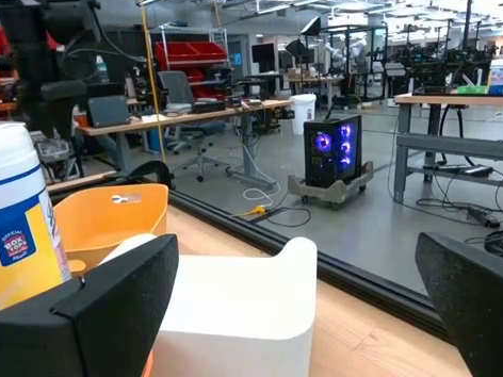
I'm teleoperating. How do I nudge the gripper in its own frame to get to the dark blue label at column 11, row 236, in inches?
Measured from the fingertips in the gripper's own frame, the dark blue label at column 11, row 236 lies 5.2 inches to the left, 1.0 inches down and 2.0 inches forward.

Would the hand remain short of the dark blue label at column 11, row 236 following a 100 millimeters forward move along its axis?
No.

